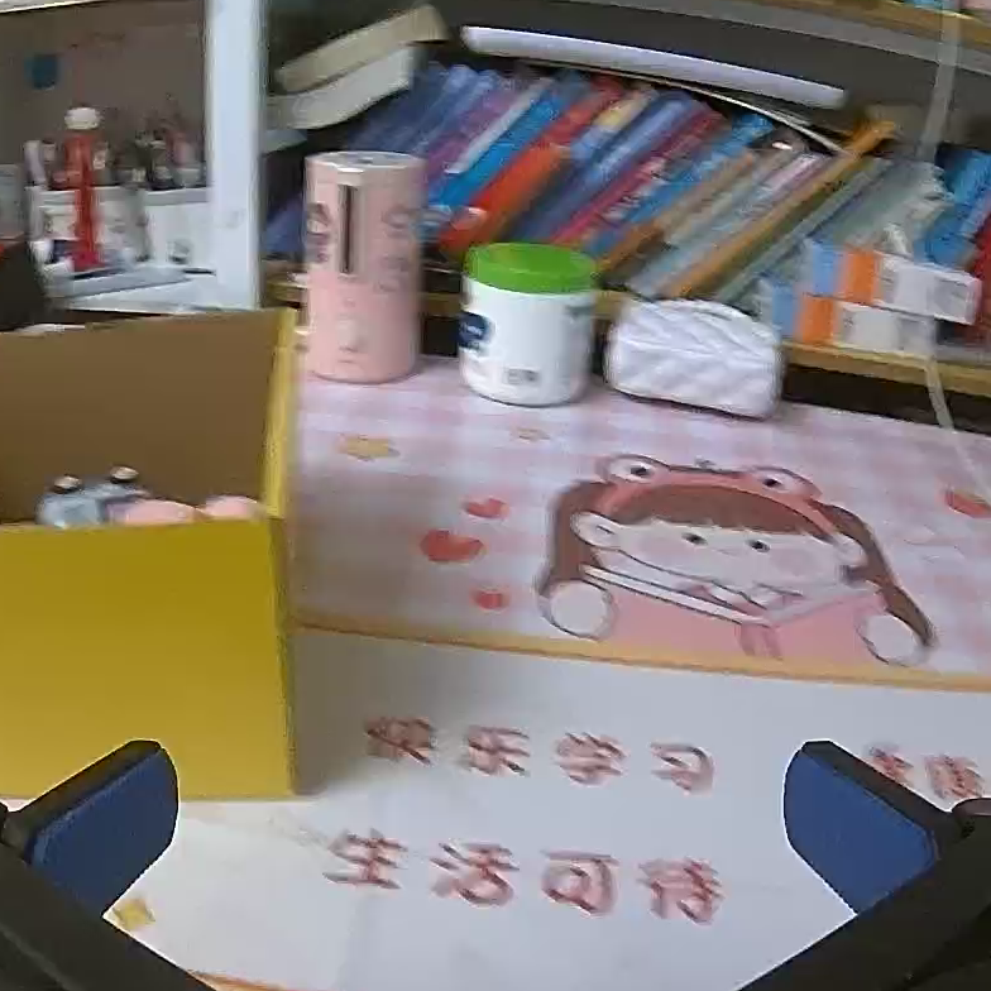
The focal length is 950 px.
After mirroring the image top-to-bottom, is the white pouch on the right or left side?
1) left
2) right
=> 2
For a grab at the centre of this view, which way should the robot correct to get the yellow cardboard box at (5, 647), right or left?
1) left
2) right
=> 1
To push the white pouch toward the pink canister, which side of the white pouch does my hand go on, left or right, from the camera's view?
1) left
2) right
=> 2
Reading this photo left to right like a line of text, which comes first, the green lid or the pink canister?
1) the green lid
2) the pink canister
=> 2
